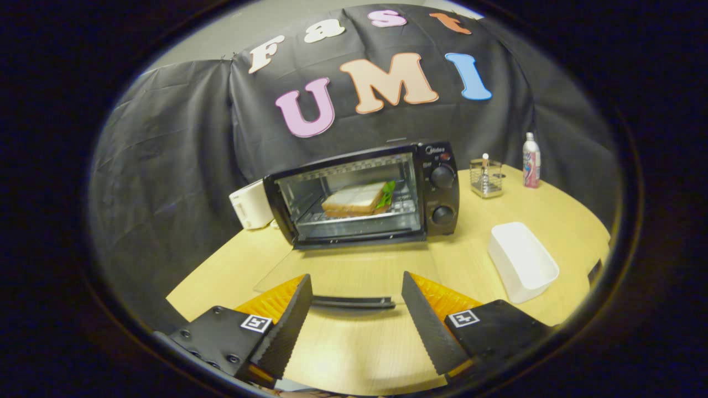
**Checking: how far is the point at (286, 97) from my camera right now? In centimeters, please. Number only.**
69.3

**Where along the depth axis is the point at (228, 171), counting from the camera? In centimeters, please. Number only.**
80.7

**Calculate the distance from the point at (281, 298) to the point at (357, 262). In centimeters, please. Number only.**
22.4

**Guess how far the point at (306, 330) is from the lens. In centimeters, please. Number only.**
18.1

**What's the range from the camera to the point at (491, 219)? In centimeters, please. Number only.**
32.9

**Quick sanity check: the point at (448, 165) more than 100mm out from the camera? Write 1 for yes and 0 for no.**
1

